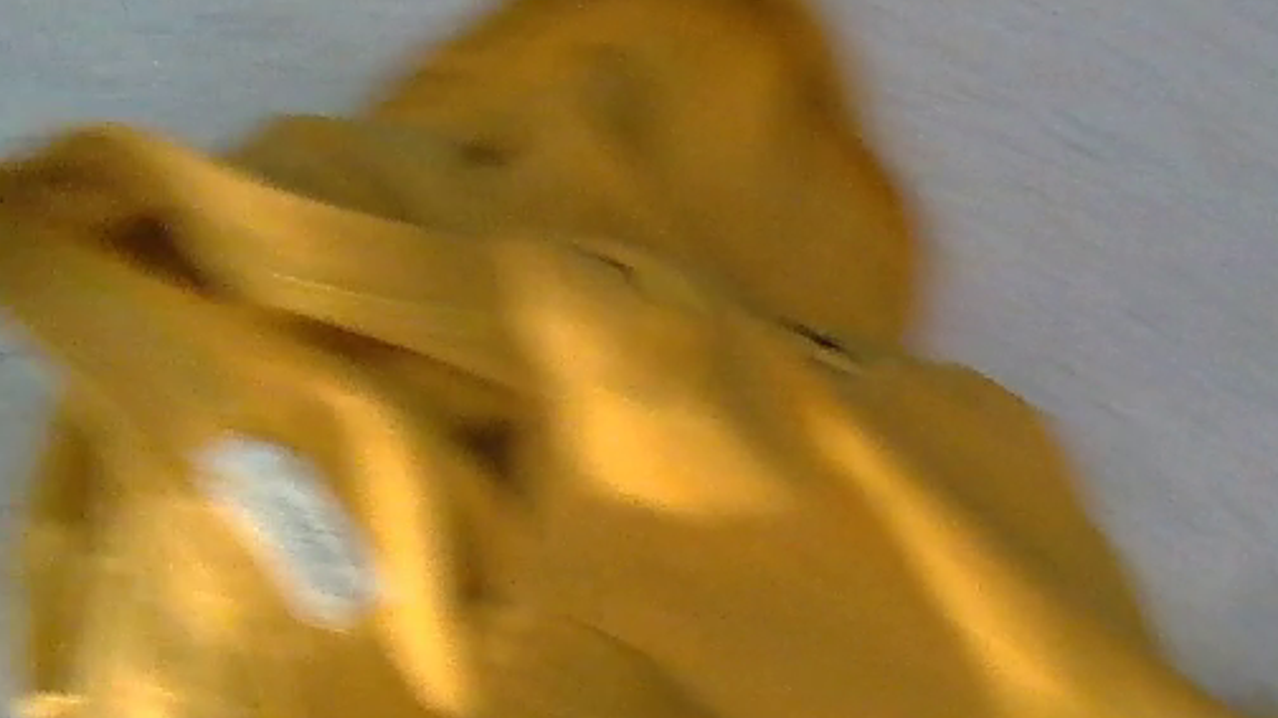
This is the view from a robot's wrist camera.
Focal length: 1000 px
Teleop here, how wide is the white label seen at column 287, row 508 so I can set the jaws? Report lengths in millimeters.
22 mm
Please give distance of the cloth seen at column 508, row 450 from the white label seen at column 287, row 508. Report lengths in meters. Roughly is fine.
0.05 m
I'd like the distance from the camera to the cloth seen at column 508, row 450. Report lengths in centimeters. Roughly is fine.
23 cm
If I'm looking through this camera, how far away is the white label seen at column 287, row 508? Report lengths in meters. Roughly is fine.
0.22 m
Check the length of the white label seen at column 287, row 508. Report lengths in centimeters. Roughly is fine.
5 cm
